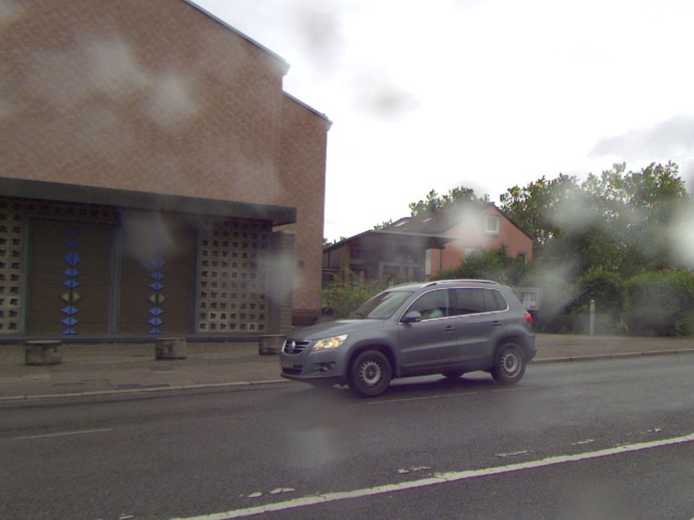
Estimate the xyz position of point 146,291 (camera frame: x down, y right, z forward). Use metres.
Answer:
(0.89, -5.72, 19.85)

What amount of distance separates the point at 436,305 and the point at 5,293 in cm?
1298

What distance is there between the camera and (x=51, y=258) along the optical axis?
61.8 feet

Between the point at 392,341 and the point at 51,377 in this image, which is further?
the point at 51,377

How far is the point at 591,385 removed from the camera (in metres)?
9.23

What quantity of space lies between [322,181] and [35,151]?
11211mm

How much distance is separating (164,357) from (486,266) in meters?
18.5

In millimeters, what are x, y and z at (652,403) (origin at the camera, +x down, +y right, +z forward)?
(1718, 3822, 7851)

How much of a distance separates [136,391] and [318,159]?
19969mm

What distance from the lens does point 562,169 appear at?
2964 inches

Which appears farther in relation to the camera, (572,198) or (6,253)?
(572,198)

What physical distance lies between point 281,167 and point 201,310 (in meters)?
9.53

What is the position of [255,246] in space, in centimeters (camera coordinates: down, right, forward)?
(-39, -279, 2115)

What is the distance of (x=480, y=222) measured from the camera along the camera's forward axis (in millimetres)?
52465

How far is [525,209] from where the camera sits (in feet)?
248

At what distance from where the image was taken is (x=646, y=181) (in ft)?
199

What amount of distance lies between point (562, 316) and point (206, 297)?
12820mm

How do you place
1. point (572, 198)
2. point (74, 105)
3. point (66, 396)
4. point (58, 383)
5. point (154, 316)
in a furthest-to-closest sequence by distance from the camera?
point (572, 198) → point (74, 105) → point (154, 316) → point (58, 383) → point (66, 396)

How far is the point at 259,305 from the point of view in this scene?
21.2 meters

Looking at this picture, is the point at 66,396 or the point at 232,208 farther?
the point at 232,208

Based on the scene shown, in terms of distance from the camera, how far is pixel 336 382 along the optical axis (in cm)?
1013

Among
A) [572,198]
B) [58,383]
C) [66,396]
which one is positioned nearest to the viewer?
[66,396]

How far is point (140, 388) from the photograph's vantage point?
10.4m
